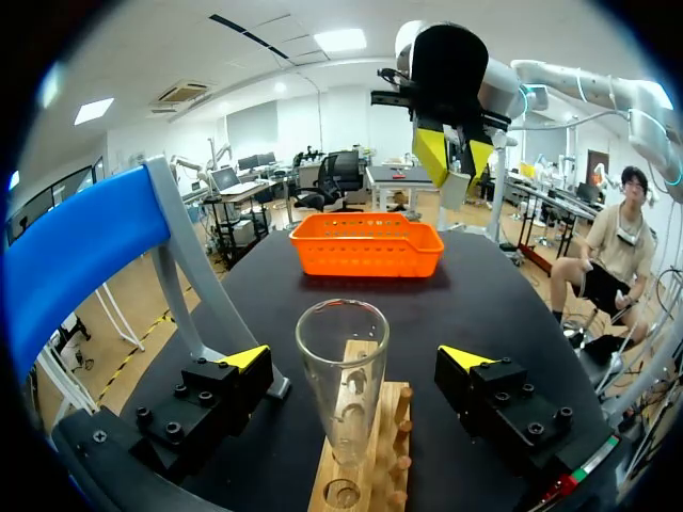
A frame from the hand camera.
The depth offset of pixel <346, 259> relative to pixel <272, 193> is -3.9m.
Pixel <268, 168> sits 4.6m from the camera.
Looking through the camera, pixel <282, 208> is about 3.8m away.
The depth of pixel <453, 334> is 0.3m.
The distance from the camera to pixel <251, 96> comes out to 3.4m.
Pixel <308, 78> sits 3.0m from the camera.
